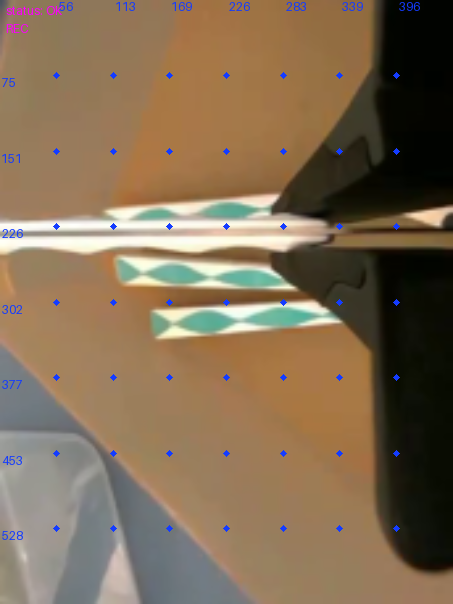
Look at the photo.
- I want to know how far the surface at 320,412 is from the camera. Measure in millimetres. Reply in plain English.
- Around 183 millimetres.
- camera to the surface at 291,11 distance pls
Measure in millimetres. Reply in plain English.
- Its depth is about 150 millimetres.
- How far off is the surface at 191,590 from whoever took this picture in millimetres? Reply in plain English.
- Looks like 250 millimetres.
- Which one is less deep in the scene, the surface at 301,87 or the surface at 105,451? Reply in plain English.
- The surface at 301,87 sits closer.
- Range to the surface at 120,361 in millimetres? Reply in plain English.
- Approximately 184 millimetres.
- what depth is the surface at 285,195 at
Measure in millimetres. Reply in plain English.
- The depth is 91 millimetres.
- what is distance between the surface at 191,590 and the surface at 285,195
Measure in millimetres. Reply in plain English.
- I get 251 millimetres.
